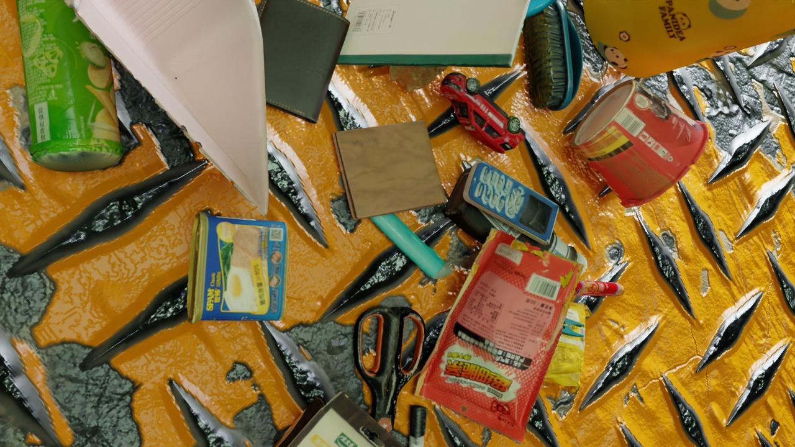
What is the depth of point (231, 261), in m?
0.51
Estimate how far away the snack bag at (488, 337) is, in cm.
62.2
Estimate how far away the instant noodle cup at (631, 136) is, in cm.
72.1
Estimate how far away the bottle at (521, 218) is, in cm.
68.9
